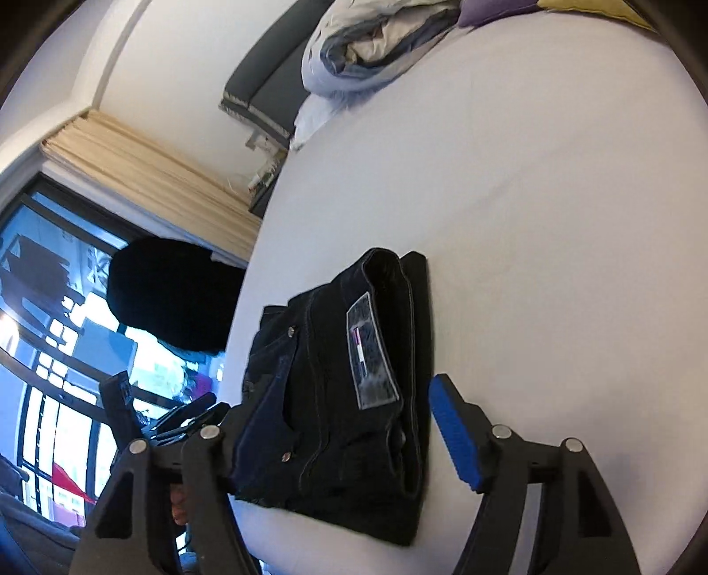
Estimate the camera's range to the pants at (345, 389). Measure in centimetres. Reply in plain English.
The distance between the camera and the pants at (345, 389) comes out to 19 centimetres.
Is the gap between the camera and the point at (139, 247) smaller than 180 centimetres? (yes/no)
yes
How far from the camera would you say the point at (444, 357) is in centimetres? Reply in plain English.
Relative to the camera, the point at (444, 357) sits at a depth of 16 centimetres.
